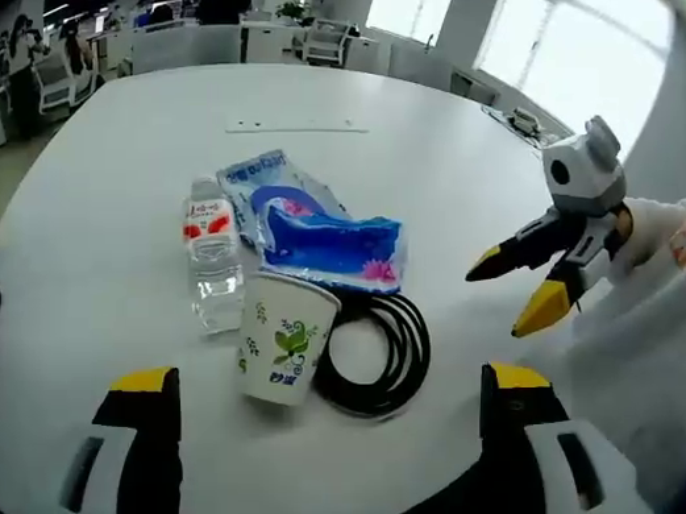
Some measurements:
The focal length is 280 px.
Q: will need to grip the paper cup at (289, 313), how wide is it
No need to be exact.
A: 6 cm
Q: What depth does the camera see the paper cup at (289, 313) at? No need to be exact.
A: 17 cm
